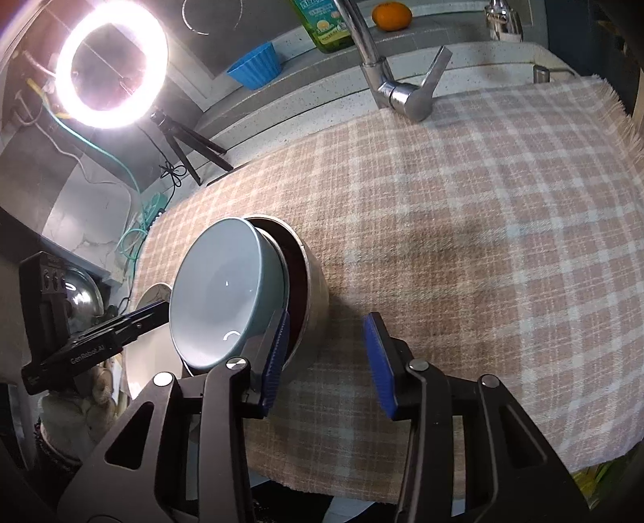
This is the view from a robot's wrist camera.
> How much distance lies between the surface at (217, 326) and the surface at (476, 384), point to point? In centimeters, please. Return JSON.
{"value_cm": 14}
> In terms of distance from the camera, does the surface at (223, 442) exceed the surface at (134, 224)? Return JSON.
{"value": false}
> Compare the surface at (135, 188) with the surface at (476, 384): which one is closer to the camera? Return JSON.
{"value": "surface at (476, 384)"}
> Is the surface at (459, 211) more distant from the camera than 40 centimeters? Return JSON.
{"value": false}
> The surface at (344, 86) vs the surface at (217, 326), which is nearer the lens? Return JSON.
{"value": "surface at (217, 326)"}
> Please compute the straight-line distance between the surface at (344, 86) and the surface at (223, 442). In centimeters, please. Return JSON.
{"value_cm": 50}
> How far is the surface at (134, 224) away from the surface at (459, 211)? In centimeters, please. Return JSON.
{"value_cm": 73}
